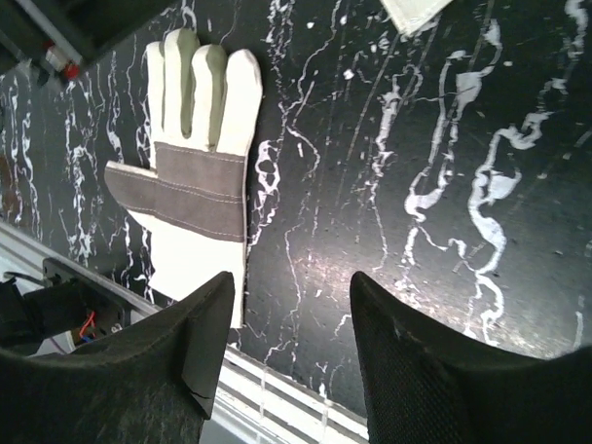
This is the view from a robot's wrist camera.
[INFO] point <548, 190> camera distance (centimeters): 21.1
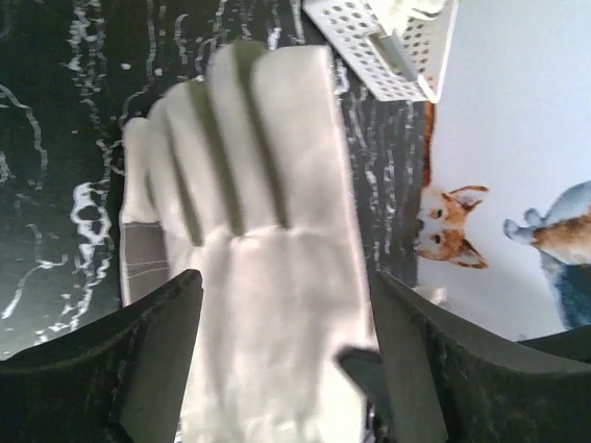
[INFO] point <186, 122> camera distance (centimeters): 21.4
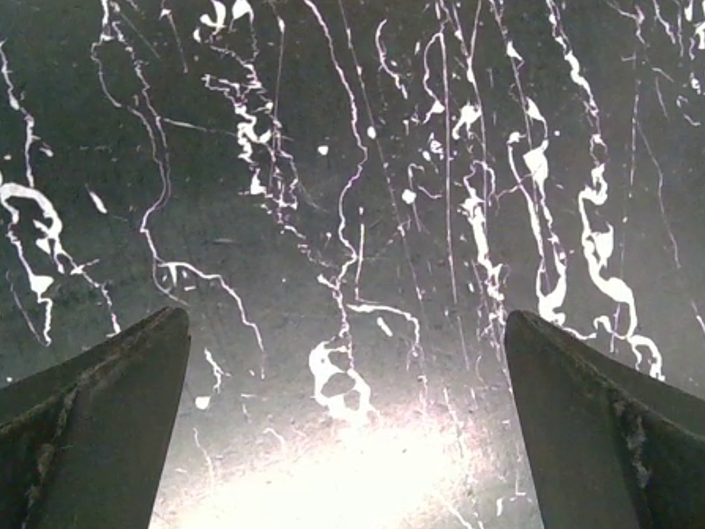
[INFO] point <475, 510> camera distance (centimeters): 31.7
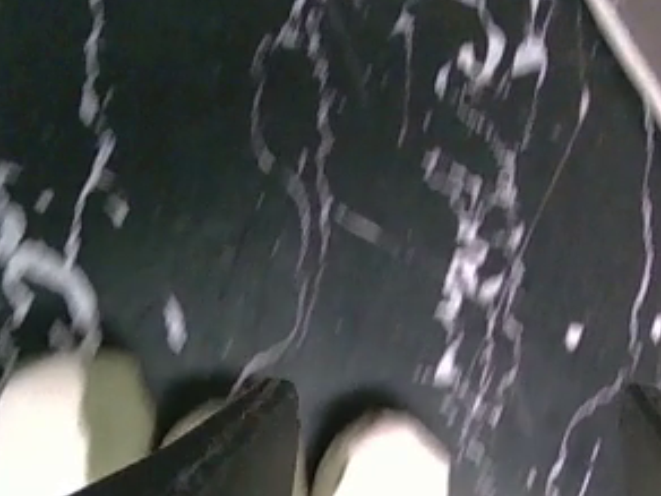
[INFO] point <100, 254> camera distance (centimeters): 20.3
